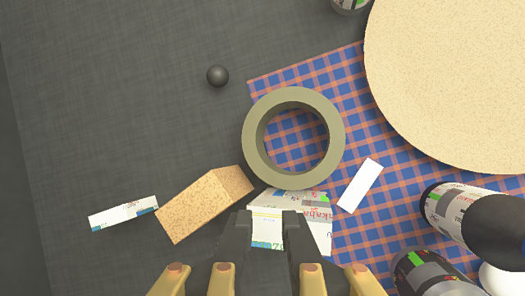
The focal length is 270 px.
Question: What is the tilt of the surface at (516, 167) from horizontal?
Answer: Roughly 32°.

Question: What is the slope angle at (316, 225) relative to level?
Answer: Roughly 0°.

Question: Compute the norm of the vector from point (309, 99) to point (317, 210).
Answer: Roughly 115 mm.

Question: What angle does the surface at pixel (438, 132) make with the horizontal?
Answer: Roughly 19°.

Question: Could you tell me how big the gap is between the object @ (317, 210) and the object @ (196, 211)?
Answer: Roughly 18 mm.

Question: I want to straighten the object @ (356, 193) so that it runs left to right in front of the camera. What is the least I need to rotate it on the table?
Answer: Roughly 58°.

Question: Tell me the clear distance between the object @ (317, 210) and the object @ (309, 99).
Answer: Roughly 6 mm.

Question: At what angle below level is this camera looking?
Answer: Roughly 79°.

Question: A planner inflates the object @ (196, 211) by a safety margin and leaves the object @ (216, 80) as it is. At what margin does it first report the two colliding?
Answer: Roughly 96 mm.

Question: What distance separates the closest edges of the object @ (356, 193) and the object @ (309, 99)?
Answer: Roughly 27 mm.

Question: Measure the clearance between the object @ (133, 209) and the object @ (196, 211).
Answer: Roughly 52 mm.

